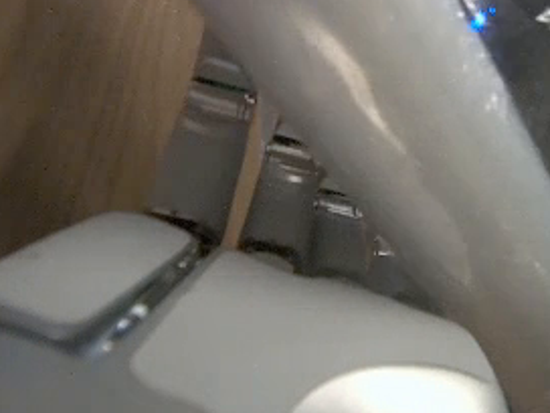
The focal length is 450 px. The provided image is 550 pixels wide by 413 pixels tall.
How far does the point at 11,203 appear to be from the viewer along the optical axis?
16.4 cm

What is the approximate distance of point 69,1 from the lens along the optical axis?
0.225 meters

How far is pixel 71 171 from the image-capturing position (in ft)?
0.620

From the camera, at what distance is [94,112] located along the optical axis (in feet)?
0.693

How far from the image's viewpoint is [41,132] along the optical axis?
184 mm

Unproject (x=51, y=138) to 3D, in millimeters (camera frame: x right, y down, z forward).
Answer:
(-76, -24, 187)

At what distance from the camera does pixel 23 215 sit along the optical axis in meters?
0.166

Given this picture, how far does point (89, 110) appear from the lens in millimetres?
210

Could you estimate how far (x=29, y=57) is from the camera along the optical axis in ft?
0.633

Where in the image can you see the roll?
[383, 112]
